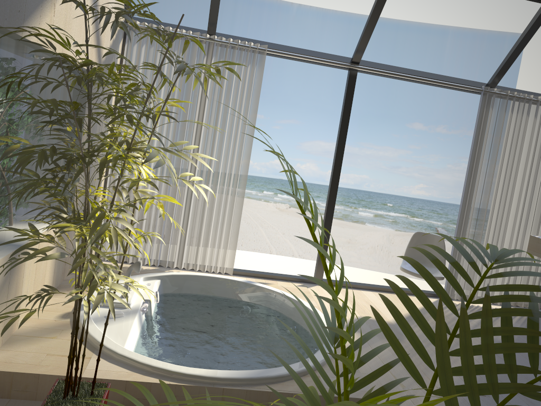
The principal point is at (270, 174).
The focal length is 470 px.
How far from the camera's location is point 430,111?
1439 cm

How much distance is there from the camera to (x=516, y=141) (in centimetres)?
448

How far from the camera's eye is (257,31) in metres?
14.3

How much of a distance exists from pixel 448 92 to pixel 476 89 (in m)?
10.7

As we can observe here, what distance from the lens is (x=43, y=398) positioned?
6.78 feet

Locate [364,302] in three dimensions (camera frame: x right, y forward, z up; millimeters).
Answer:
(840, 4166, -1132)

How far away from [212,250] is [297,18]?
458 inches

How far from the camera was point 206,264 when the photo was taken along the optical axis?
4.23 metres

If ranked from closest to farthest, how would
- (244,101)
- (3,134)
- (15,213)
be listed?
(3,134), (15,213), (244,101)

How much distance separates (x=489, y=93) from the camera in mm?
4403

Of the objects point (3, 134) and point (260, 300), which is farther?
point (260, 300)

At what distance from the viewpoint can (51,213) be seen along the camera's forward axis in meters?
1.70

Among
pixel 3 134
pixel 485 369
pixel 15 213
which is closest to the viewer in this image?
pixel 485 369

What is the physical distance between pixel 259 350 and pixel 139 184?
1.54 m

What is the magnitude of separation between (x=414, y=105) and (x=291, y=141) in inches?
156

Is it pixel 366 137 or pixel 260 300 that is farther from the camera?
pixel 366 137

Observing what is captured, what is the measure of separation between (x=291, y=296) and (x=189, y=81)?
2.00 metres

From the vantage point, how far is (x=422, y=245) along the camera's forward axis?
4.29m

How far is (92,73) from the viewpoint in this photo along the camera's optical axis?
159 centimetres

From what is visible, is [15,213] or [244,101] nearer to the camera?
[15,213]

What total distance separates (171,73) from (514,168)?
3.36 m

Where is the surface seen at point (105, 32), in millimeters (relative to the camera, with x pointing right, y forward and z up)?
(-1187, 3362, 1023)

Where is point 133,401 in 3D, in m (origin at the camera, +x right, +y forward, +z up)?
(-0.22, 0.74, -0.36)
